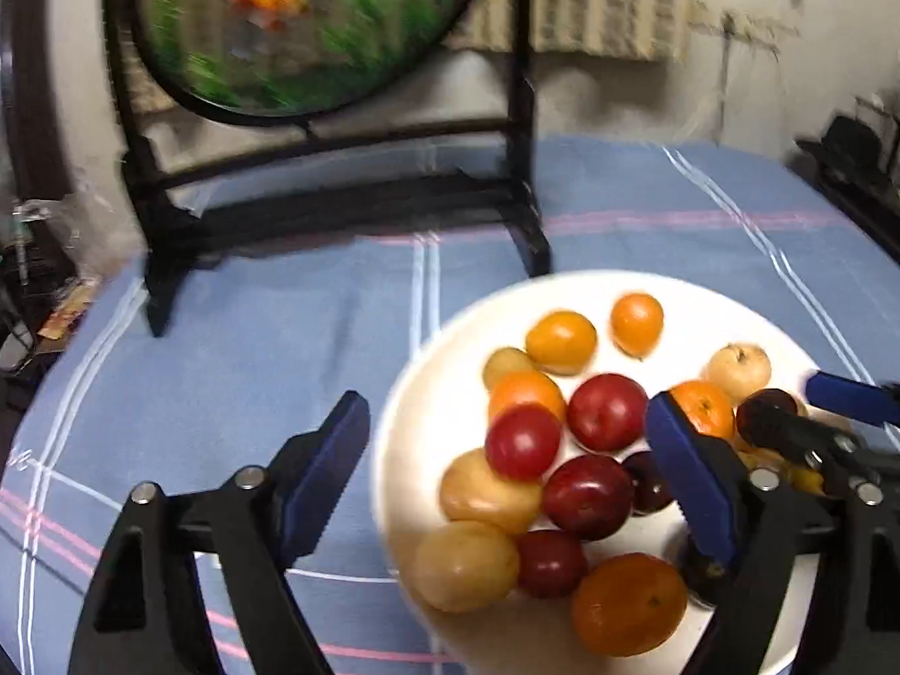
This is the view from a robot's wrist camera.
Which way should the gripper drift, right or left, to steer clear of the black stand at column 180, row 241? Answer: right
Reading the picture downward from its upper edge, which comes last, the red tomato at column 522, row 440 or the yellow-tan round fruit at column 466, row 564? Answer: the yellow-tan round fruit
